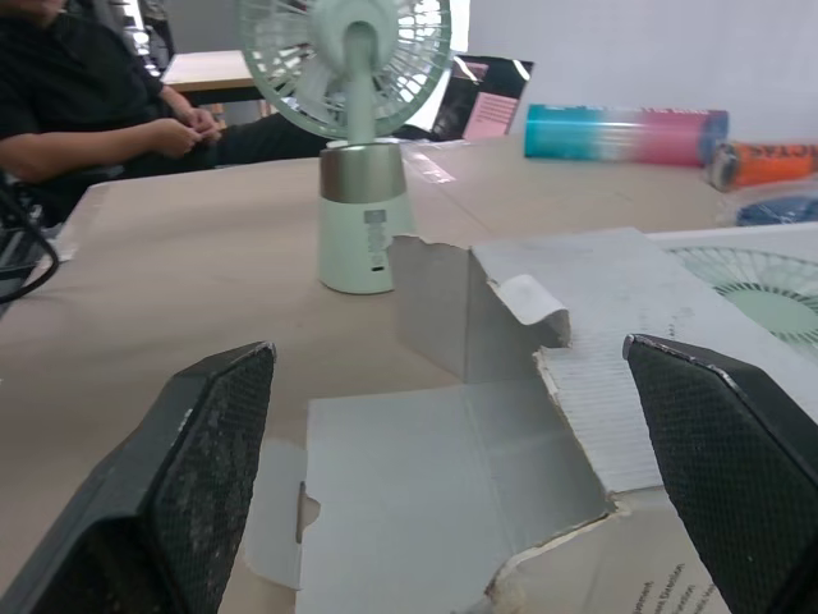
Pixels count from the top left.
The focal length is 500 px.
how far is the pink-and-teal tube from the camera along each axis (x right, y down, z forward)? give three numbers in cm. (23.7, -21.3, 59.1)
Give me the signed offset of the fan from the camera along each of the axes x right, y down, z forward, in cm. (-3.5, -14.6, 29.7)
